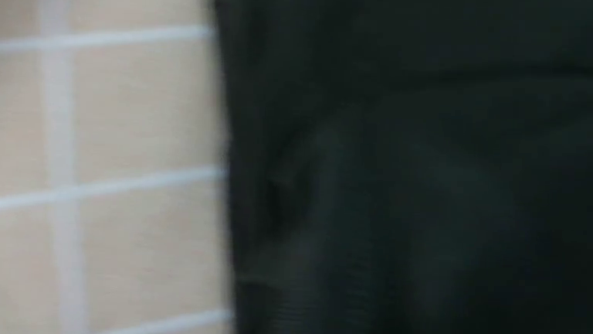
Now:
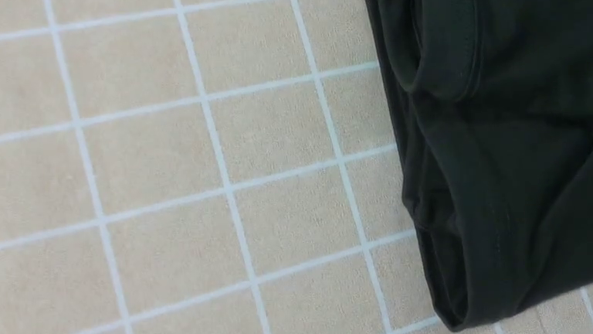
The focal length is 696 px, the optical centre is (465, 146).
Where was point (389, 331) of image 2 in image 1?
out of view
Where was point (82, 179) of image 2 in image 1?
out of view
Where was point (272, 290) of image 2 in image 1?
out of view
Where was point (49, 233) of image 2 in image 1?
out of view
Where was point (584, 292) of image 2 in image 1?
out of view
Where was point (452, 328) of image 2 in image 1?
out of view
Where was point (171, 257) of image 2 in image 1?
out of view
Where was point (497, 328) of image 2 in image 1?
out of view
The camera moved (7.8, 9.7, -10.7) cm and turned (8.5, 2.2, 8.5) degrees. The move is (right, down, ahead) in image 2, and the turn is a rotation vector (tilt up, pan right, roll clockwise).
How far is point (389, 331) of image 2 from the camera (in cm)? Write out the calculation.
Same point in image 1: out of view, so can't triangulate
Estimated depth ≈ 30.3 cm
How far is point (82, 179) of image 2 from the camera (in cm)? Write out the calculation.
Same point in image 1: out of view, so can't triangulate
Estimated depth ≈ 27.6 cm
